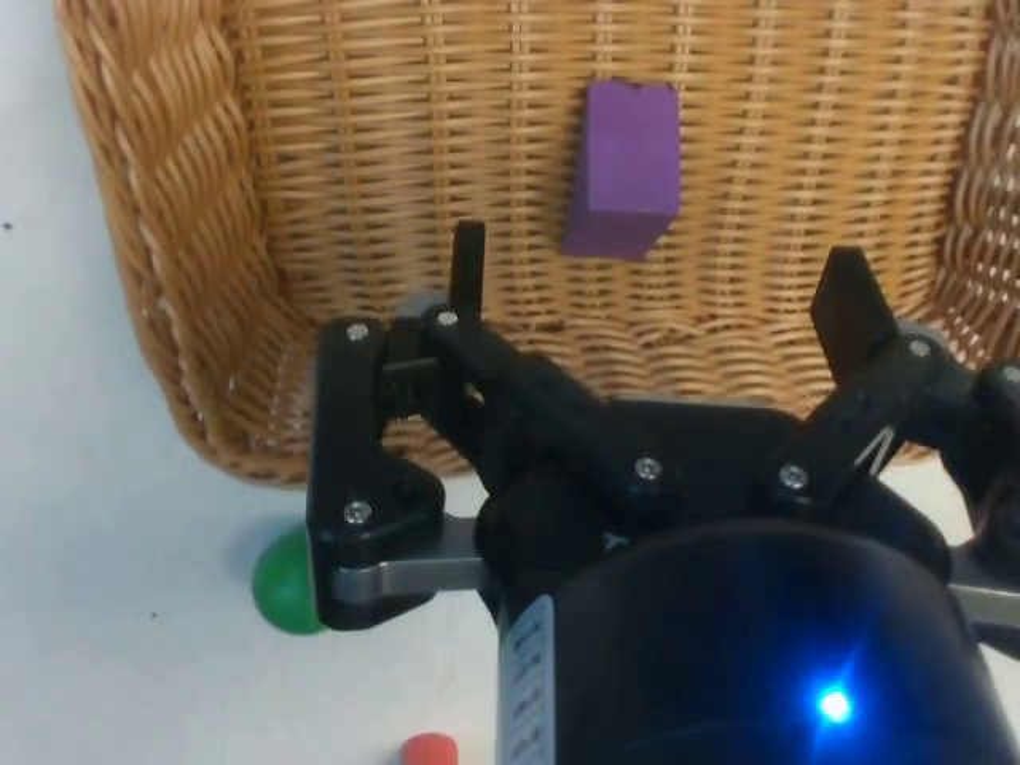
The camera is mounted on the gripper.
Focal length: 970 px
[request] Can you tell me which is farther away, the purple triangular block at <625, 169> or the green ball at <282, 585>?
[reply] green ball
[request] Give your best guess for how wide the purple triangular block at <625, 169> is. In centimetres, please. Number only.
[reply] 3.2
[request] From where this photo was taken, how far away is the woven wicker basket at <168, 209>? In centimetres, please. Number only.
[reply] 26.6
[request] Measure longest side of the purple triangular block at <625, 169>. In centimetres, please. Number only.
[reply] 5.7
